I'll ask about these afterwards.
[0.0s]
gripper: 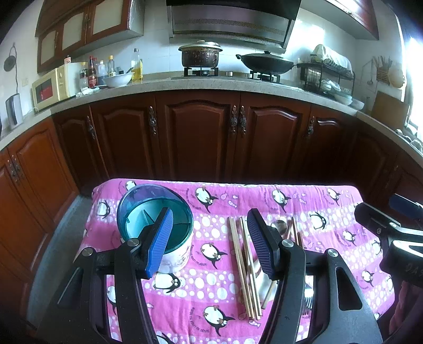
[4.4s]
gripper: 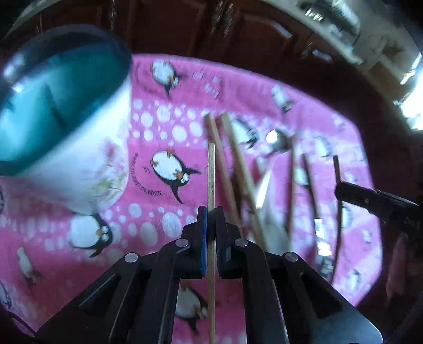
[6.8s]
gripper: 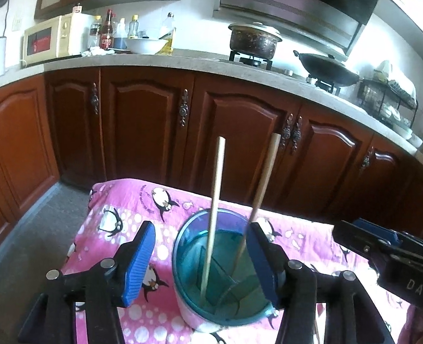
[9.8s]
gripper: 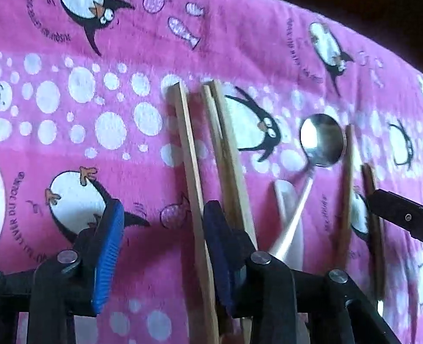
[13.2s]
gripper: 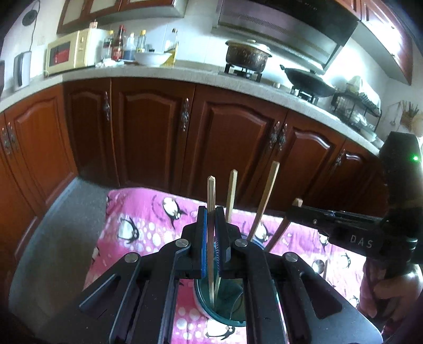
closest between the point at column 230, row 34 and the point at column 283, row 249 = the point at column 283, row 249
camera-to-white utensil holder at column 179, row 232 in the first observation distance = 23.5 centimeters
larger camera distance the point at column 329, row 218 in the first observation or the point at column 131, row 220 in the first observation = the point at column 329, row 218 in the first observation
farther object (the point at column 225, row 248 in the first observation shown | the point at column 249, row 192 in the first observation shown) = the point at column 249, row 192 in the first observation shown
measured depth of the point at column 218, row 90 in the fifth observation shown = 57.5 centimeters
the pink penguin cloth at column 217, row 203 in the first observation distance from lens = 38.4 centimeters
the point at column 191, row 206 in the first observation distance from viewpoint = 38.3 centimeters
